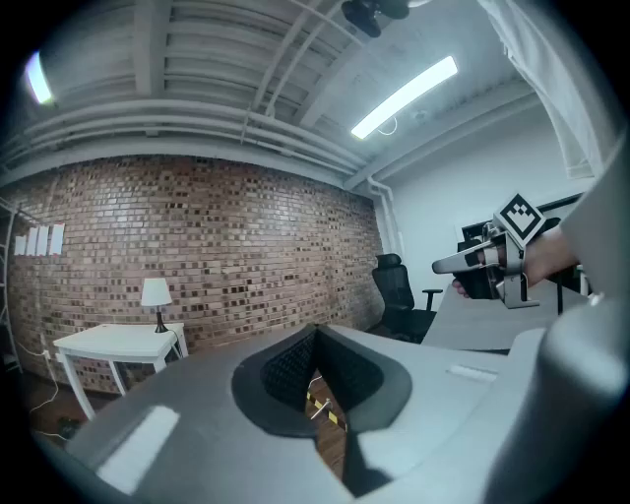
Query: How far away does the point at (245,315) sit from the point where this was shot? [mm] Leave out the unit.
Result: 1227
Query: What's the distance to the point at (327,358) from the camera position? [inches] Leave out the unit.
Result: 3.5
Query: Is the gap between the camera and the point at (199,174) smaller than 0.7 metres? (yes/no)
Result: no
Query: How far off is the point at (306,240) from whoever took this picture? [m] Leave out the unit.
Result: 1.766
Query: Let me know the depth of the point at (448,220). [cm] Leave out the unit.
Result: 171.0
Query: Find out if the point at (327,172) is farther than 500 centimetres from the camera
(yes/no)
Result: no
